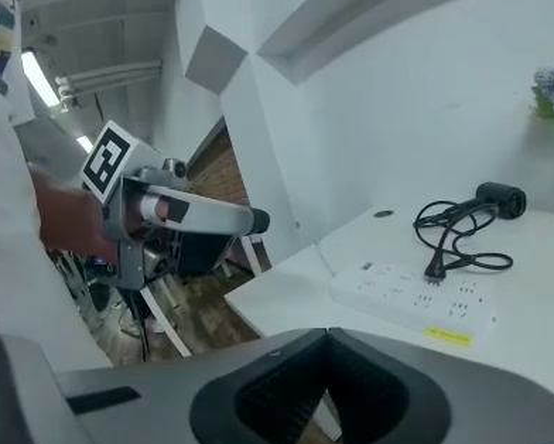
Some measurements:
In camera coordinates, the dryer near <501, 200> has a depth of 30.3 centimeters.
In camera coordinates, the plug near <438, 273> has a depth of 20.6 centimeters.
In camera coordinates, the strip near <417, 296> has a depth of 21.5 centimeters.
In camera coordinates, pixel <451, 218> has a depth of 38.4 centimeters.
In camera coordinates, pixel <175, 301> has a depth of 256.8 centimeters.
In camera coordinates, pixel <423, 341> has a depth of 17.9 centimeters.
